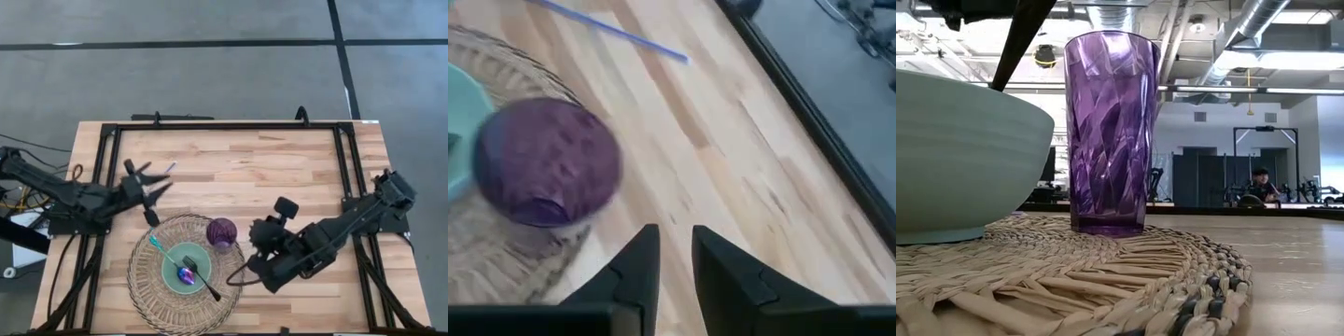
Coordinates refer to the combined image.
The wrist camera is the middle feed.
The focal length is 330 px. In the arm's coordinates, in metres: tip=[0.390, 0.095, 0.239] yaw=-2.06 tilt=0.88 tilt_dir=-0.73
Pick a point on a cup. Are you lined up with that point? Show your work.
Cup: at (547, 160)
Spot straight below the gripper: (584, 313)
Error right in the picture ≈ -0.051 m
Error up in the picture ≈ 0.072 m
Picture right, in the arm's axes = (cos(yaw), sin(yaw)) = (cos(-2.06), sin(-2.06)) = (-0.470, -0.883)
Picture up, in the arm's axes = (-sin(yaw), cos(yaw)) = (0.883, -0.470)
Move = error right × picture right + error up × picture up = -0.051 × (-0.470, -0.883) + 0.072 × (0.883, -0.470) = (0.088, 0.011) m
Target = tip + move = (0.390, 0.095) + (0.088, 0.011) = (0.478, 0.106) m
Length of the move = √(0.088² + 0.011²) = 0.089 m
Lined up (within 0.02 m)? 0.089 ≥ 0.02, so no
